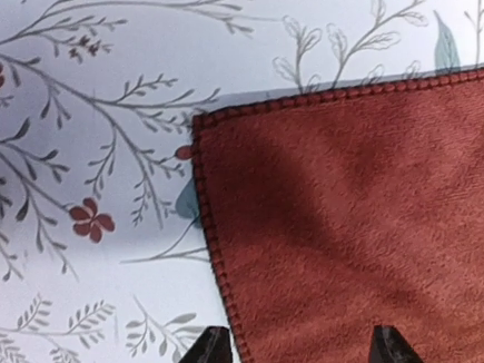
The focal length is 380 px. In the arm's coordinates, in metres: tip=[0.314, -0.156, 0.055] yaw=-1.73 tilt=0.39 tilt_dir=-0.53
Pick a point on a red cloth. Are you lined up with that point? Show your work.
Red cloth: at (474, 211)
Spot straight below the gripper: (281, 270)
Gap right in the image ~ 0.086 m
Gap up in the image ~ 0.020 m
Image right, in the arm's axes = (cos(yaw), sin(yaw)) = (cos(-1.73), sin(-1.73)) = (-0.159, -0.987)
Image up, in the arm's axes = (-sin(yaw), cos(yaw)) = (0.987, -0.159)
Move = gap right * image right + gap up * image up = 0.086 * (-0.159, -0.987) + 0.020 * (0.987, -0.159) = (0.006, -0.088) m
Goal = tip + move = (0.314, -0.156) + (0.006, -0.088) = (0.320, -0.244) m
Distance to move = sqrt(0.006**2 + (-0.088)**2) = 0.088 m
Lined up (within 0.02 m)? 0.088 >= 0.02, so no
